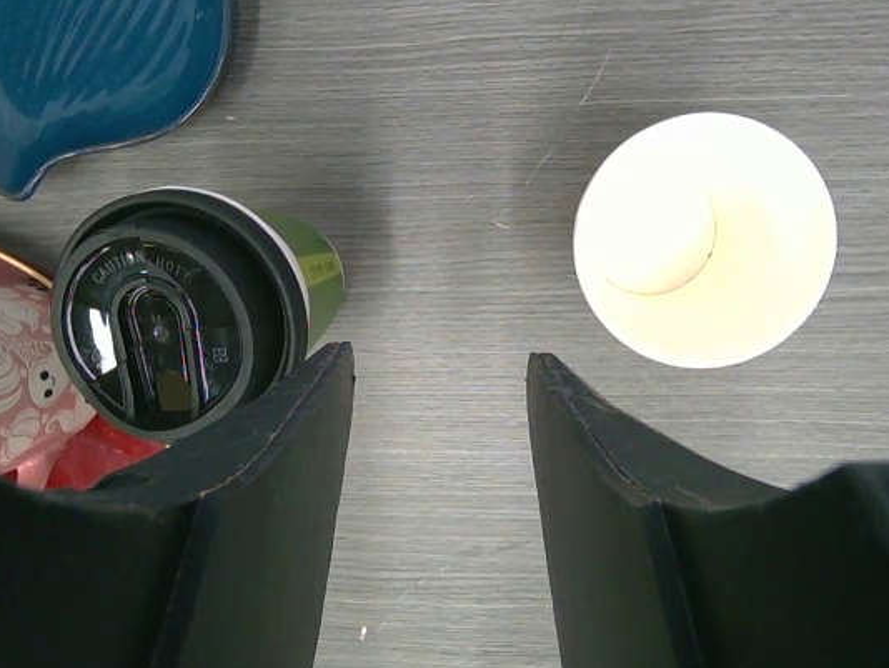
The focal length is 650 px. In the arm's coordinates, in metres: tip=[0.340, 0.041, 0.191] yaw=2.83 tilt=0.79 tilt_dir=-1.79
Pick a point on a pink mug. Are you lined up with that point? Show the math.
Pink mug: pixel (0, 408)
Spot straight below the gripper: (476, 292)
Offset right in the image ≈ -0.186 m
Offset up in the image ≈ -0.041 m
Image right, in the arm's axes = (cos(yaw), sin(yaw)) = (cos(2.83), sin(2.83)) = (-0.952, 0.307)
Image up, in the arm's axes = (-sin(yaw), cos(yaw)) = (-0.307, -0.952)
Move = offset right × image right + offset up × image up = -0.186 × (-0.952, 0.307) + (-0.041) × (-0.307, -0.952) = (0.190, -0.018) m
Target = tip + move = (0.340, 0.041) + (0.190, -0.018) = (0.530, 0.023) m
Length of the move = √(0.190² + (-0.018)²) = 0.191 m
Lined up (within 0.02 m)? 0.191 ≥ 0.02, so no
